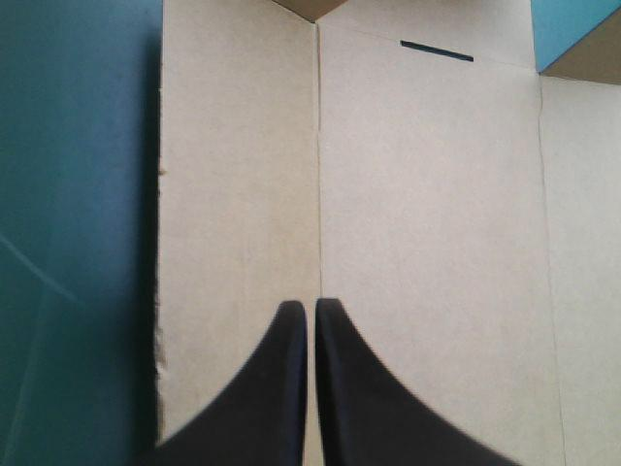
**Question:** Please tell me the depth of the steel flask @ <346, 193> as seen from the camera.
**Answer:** Not in frame

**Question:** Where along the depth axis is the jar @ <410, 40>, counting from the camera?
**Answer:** Not visible

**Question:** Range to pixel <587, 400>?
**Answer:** Approximately 0.327 m

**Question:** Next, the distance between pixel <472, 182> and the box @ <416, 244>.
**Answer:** Approximately 0.062 m

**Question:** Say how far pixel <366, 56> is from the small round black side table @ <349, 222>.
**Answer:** Not visible

